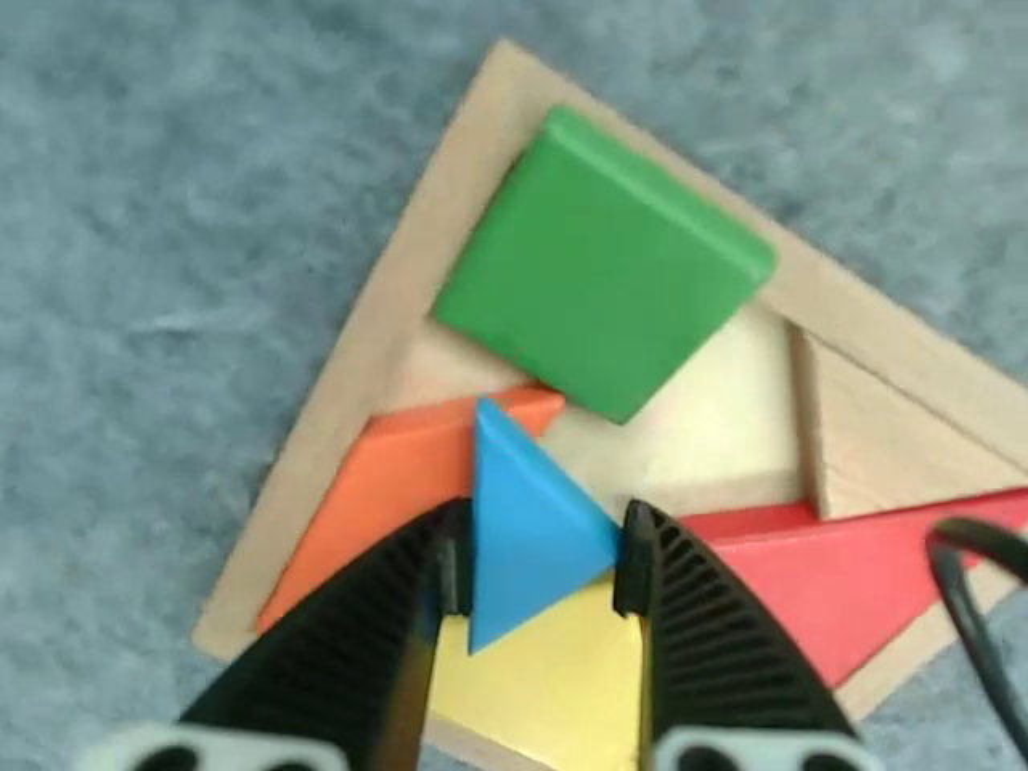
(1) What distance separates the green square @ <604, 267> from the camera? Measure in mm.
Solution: ~94 mm
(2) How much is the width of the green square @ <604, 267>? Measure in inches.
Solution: ~1.3 in
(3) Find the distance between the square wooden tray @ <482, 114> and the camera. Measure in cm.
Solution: ~9.2 cm
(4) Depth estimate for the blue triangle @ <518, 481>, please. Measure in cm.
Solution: ~11.0 cm
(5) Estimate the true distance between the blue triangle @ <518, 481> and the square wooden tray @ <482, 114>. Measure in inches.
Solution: ~2.1 in
